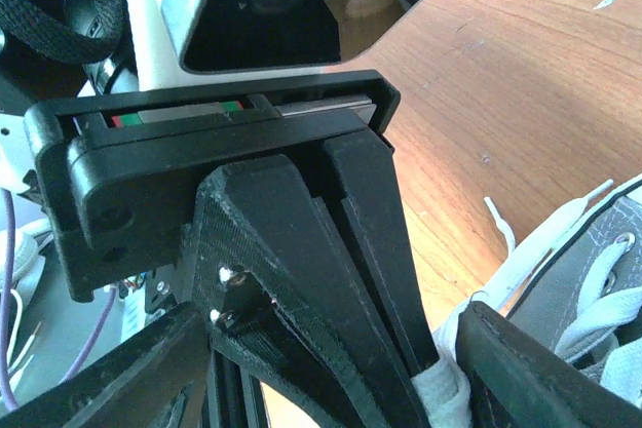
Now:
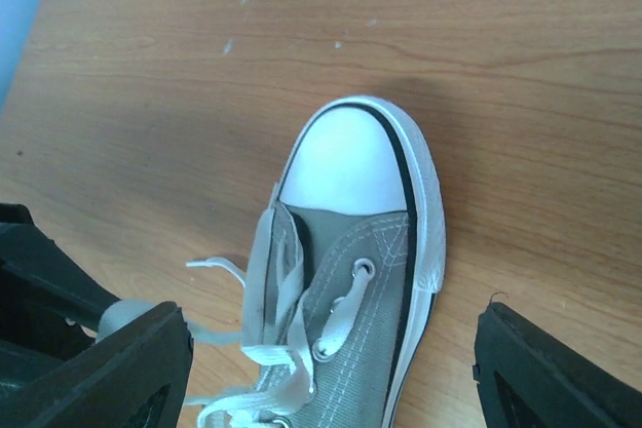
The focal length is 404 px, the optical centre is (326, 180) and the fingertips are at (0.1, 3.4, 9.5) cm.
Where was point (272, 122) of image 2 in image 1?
[622, 107]
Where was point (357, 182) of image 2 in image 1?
out of view
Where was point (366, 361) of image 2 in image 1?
out of view
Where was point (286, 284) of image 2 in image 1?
[605, 302]
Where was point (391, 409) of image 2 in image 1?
out of view
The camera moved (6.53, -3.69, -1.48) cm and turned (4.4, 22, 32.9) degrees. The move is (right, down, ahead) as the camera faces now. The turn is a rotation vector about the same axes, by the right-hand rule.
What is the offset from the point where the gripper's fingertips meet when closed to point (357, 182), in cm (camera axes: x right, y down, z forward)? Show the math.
In image 1: out of view, so can't triangulate
Depth by eye ≈ 16.8 cm
Right of the camera = (x - centre x) * depth / focal length = (357 - 326) * 16.8 / 404 = 1.3 cm
Down from the camera = (y - centre y) * depth / focal length = (182 - 180) * 16.8 / 404 = 0.1 cm
Offset = (right, down, depth) - fingertips = (1.3, 0.1, 16.8) - (0.1, 3.4, 9.5) = (1.2, -3.3, 7.3) cm
Would closing now pinch that exact spot? no
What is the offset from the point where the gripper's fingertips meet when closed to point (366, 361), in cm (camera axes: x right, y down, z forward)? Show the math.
In image 1: out of view, so can't triangulate
Depth by eye ≈ 14.9 cm
Right of the camera = (x - centre x) * depth / focal length = (366 - 326) * 14.9 / 404 = 1.5 cm
Down from the camera = (y - centre y) * depth / focal length = (361 - 180) * 14.9 / 404 = 6.7 cm
Offset = (right, down, depth) - fingertips = (1.5, 6.7, 14.9) - (0.1, 3.4, 9.5) = (1.4, 3.3, 5.4) cm
Would closing now pinch that exact spot? no
